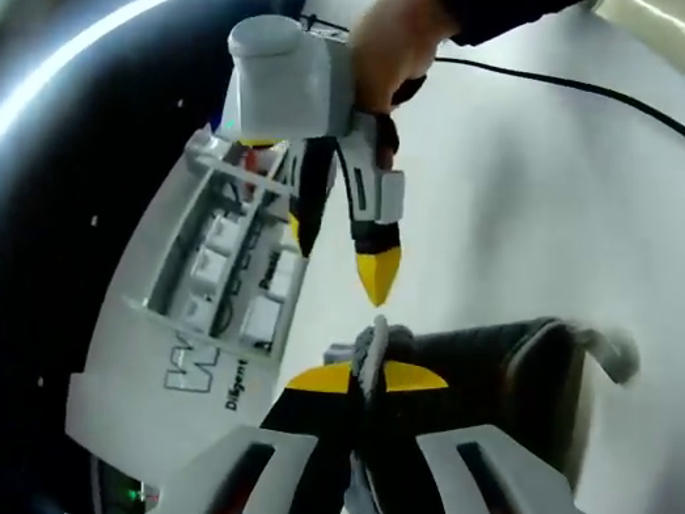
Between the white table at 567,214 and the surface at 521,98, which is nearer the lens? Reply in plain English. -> the white table at 567,214
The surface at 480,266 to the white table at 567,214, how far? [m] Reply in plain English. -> 0.081 metres or so.
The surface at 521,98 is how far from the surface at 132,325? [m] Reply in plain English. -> Close to 3.123 metres.
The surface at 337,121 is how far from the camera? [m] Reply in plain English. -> Somewhere near 0.146 metres.
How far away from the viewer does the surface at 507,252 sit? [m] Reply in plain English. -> It's 0.166 metres away.
